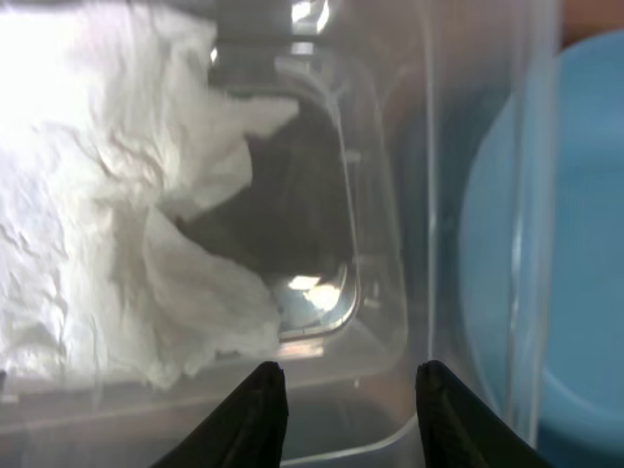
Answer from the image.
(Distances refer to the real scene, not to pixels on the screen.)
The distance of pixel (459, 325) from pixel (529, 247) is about 5.0 cm.
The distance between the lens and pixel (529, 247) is 18.6 cm.
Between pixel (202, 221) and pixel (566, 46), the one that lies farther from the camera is pixel (566, 46).
